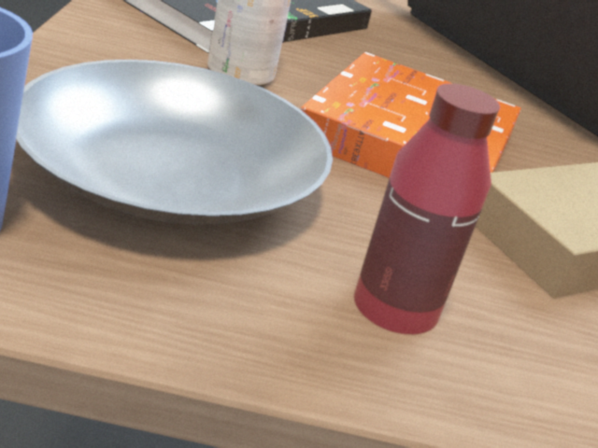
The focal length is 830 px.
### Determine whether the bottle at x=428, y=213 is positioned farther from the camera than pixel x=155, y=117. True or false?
False.

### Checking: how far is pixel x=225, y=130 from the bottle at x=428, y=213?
I'd say 207 millimeters.

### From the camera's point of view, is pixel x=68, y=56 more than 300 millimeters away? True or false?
True.

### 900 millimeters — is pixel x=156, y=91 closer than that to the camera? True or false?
True.

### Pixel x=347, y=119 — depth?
Depth: 558 millimeters.

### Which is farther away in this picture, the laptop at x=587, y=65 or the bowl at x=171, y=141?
My answer is the laptop.

